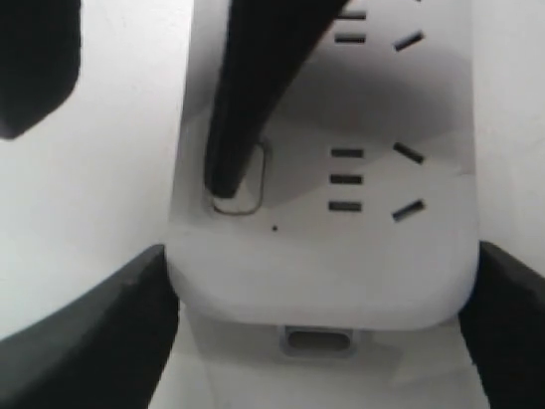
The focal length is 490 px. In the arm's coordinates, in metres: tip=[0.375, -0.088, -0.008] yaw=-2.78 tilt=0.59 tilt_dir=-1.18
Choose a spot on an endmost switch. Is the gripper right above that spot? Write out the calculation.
Endmost switch: at (255, 195)
Going straight down, the gripper lands at: (323, 298)
Gap right in the picture ≈ -0.014 m
Gap up in the picture ≈ 0.021 m
Picture right, in the arm's axes = (cos(yaw), sin(yaw)) = (cos(-2.78), sin(-2.78)) = (-0.935, -0.354)
Picture up, in the arm's axes = (-sin(yaw), cos(yaw)) = (0.354, -0.935)
Move = gap right × picture right + gap up × picture up = -0.014 × (-0.935, -0.354) + 0.021 × (0.354, -0.935) = (0.021, -0.015) m
New position = tip + move = (0.375, -0.088) + (0.021, -0.015) = (0.396, -0.103) m
Length of the move = √(0.021² + (-0.015)²) = 0.026 m
Lined up (within 0.02 m)? 0.026 ≥ 0.02, so no
